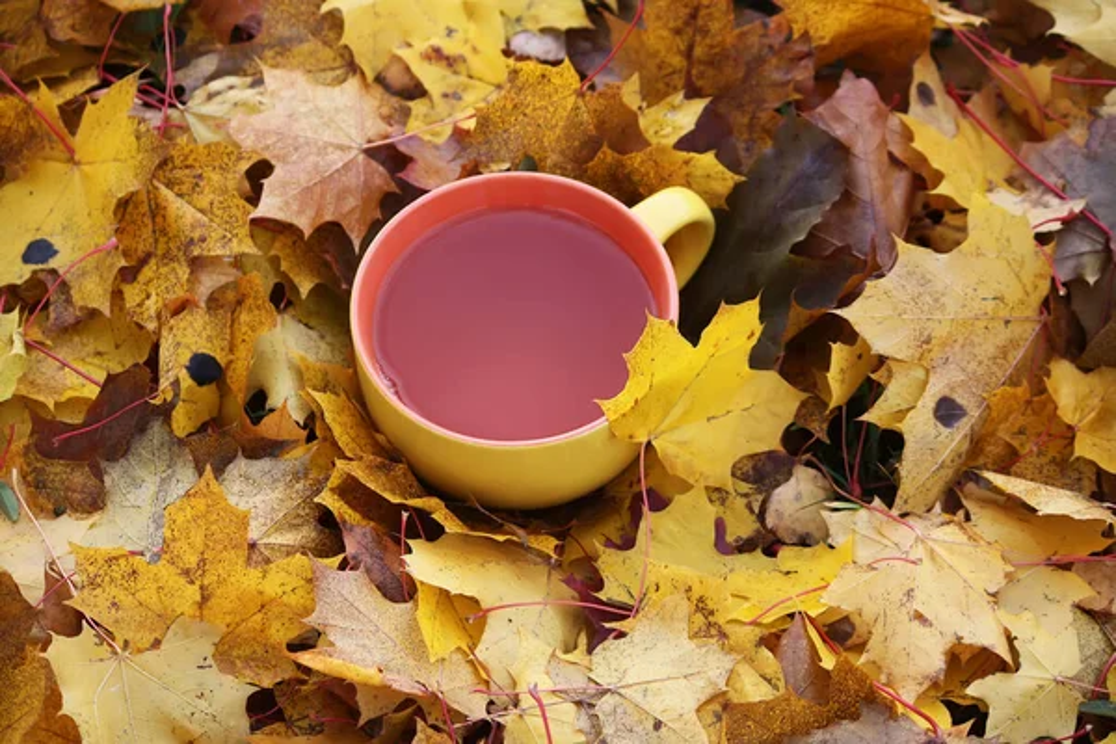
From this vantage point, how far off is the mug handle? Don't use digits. Fifty-eight centimetres
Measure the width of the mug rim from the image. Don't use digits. Ten centimetres
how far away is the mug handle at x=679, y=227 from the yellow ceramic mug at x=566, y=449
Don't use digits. Nine centimetres
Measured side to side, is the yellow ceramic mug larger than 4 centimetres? Yes
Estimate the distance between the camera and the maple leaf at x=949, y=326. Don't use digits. Fifty-nine centimetres
